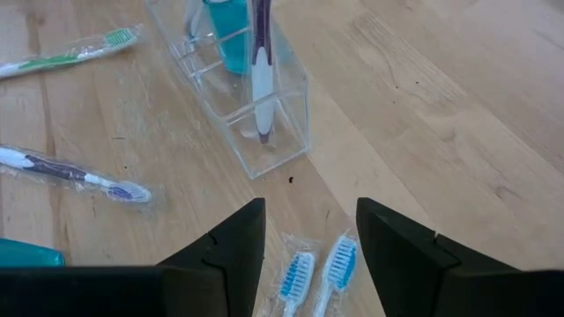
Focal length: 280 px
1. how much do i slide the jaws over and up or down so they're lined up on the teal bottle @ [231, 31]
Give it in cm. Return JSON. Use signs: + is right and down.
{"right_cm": -5.2, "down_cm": -7.2}
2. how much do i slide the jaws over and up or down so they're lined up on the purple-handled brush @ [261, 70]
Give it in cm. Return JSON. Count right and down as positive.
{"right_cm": -2.5, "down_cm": -4.5}
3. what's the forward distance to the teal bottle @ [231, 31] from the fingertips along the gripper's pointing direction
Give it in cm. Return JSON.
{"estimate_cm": 14.8}
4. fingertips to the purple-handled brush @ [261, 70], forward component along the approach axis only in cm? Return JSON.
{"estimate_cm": 9.8}
